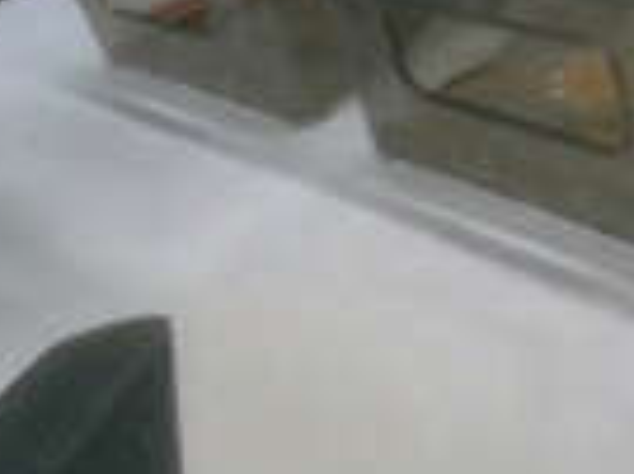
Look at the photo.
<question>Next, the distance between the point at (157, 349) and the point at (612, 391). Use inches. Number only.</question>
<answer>6.7</answer>
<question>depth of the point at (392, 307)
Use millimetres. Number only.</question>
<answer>285</answer>
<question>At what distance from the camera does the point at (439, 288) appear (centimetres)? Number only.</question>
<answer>28.4</answer>
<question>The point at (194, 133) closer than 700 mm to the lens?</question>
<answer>yep</answer>
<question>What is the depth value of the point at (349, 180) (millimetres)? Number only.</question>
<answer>344</answer>
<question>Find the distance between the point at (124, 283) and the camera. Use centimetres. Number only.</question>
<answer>33.6</answer>
